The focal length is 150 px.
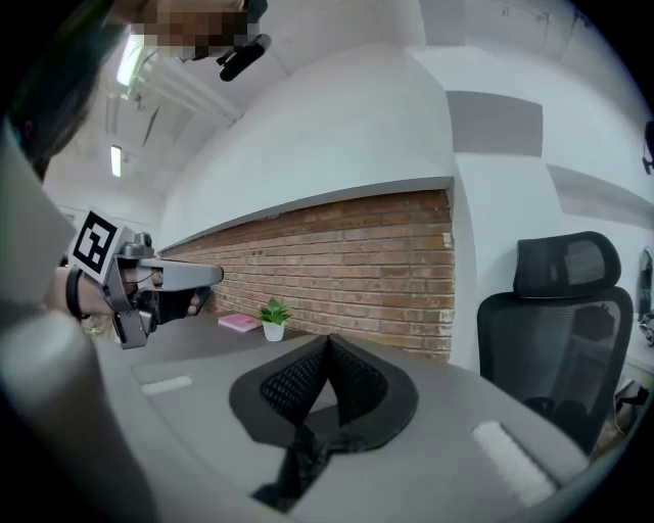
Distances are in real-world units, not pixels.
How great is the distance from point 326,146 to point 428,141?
456 millimetres

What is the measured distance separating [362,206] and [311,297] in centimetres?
51.5

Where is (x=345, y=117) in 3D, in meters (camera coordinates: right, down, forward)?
(0.087, -0.716, 0.617)

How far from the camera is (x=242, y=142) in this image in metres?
1.043

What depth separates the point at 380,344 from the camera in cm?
58.2

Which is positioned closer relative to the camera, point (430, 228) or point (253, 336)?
point (430, 228)

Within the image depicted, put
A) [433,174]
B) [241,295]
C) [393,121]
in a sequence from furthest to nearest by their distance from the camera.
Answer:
[241,295] → [393,121] → [433,174]

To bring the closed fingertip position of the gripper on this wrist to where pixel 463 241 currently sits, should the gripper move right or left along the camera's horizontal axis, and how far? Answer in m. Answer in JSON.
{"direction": "right", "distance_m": 0.463}

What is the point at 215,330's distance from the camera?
2.124 ft

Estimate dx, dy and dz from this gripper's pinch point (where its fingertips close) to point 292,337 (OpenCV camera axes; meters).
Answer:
(-0.165, 0.324, 0.574)

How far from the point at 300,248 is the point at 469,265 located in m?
0.742

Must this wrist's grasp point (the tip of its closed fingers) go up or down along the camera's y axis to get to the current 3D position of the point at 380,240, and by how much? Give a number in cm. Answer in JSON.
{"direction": "up", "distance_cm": 13.3}

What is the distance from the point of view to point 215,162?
1262 mm

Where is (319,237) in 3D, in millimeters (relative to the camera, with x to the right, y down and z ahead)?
(-48, -110, 784)

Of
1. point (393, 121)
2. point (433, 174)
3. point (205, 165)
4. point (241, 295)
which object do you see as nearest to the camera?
point (433, 174)

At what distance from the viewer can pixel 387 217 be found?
64.2 cm

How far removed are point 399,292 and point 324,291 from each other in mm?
344

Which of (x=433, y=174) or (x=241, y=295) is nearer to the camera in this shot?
(x=433, y=174)

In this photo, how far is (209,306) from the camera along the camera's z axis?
1.253 m

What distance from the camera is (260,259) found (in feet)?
3.169

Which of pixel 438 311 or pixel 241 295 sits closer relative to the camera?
pixel 438 311

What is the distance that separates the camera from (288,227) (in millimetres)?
880

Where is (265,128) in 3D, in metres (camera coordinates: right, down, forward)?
(-0.486, -1.002, 0.918)

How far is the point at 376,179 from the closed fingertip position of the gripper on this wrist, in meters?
0.594

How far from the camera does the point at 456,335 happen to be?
0.436m

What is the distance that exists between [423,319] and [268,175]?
107.9 centimetres

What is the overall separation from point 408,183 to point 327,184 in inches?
13.02
